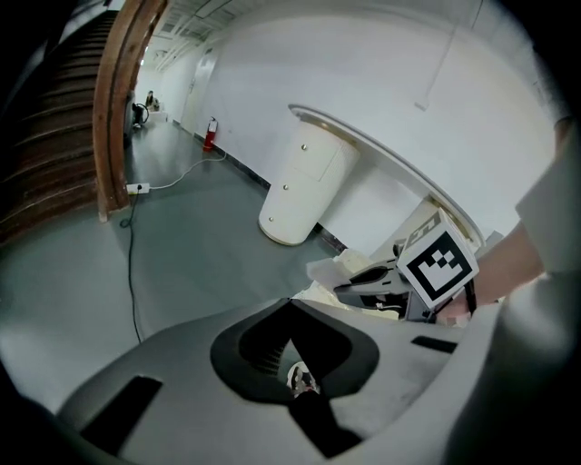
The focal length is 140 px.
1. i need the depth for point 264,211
90.8 cm
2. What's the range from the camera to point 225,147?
163.3 cm
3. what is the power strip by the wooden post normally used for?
it's for plugging several electrical devices into one outlet.
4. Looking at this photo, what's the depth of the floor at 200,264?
59.0 cm
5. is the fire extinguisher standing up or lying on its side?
standing upright
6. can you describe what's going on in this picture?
it's a wide fisheye view of an indoor space with a smooth grey floor and white walls, with part of a gripper in the foreground. on the right there's a hand-held device with a black and white square marker on it, near a white cabinet with a rounded front. on the left there's a wooden post beside some dark wooden slats, and a hallway stretches off behind.
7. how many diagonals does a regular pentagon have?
a regular pentagon has five diagonals.
